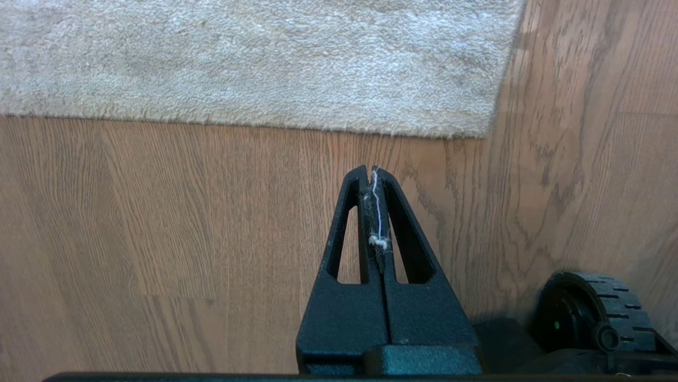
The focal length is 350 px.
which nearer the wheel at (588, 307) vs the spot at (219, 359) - The wheel at (588, 307).
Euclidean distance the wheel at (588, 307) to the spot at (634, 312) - 4.4 cm.
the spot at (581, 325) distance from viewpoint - 42.0 cm.
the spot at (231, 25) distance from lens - 37.7 cm.
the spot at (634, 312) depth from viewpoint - 40.4 cm.
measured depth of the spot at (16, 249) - 53.6 cm.
